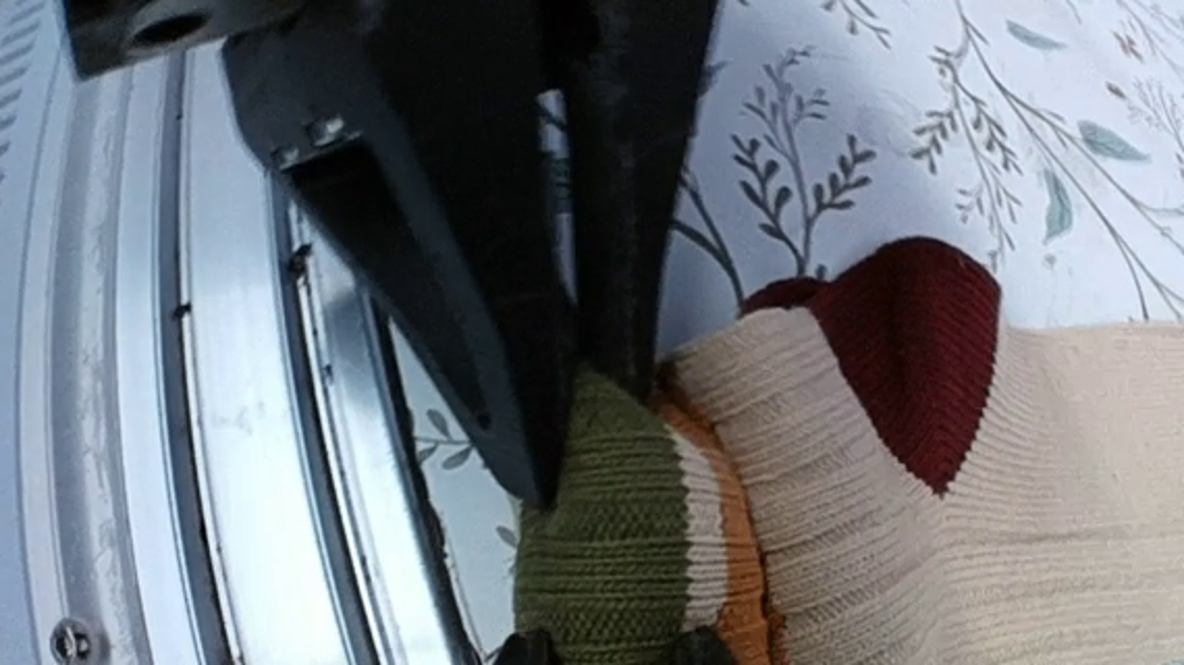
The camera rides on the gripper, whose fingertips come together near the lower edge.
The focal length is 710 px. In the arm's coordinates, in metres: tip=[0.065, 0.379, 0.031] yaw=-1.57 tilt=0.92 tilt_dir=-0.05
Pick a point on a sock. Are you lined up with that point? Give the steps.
Sock: at (1000, 512)
Where the gripper would land if lowered vertically: (613, 656)
Gap right in the picture ≈ 0.075 m
Gap up in the picture ≈ 0.018 m
Picture right, in the arm's axes = (cos(yaw), sin(yaw)) = (cos(-1.57), sin(-1.57)) = (0.001, -1.000)
Picture up, in the arm's axes = (-sin(yaw), cos(yaw)) = (1.000, 0.001)
Move = gap right × picture right + gap up × picture up = 0.075 × (0.001, -1.000) + 0.018 × (1.000, 0.001) = (0.018, -0.075) m
Target = tip + move = (0.065, 0.379) + (0.018, -0.075) = (0.083, 0.304) m
Length of the move = √(0.018² + (-0.075)²) = 0.077 m
Lined up (within 0.02 m)? 0.077 ≥ 0.02, so no
